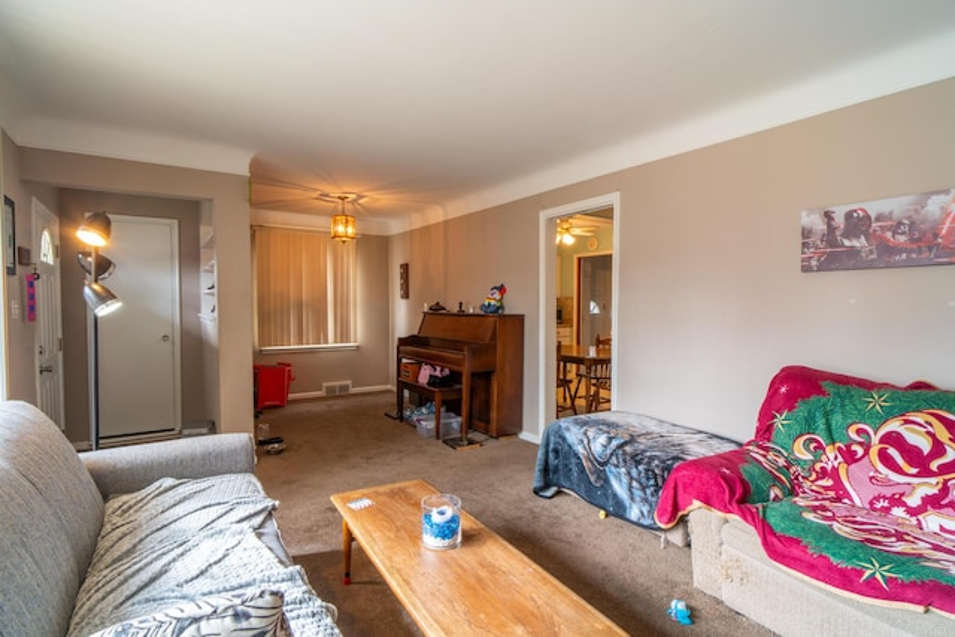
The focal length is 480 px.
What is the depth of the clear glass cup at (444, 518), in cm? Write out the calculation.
Endpoints: (441, 493), (441, 549)
True size ≈ 19.8 cm
Size in pixels = 549 − 493 = 56 px
Depth = focal length × true size ÷ size in pixels = 480 × 19.8 ÷ 56 = 169.7 cm
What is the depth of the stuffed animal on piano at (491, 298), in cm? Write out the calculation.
Endpoints: (496, 285), (496, 314)
True size ≈ 28.6 cm
Size in pixels = 314 − 285 = 29 px
Depth = focal length × true size ÷ size in pixels = 480 × 28.6 ÷ 29 = 473.4 cm
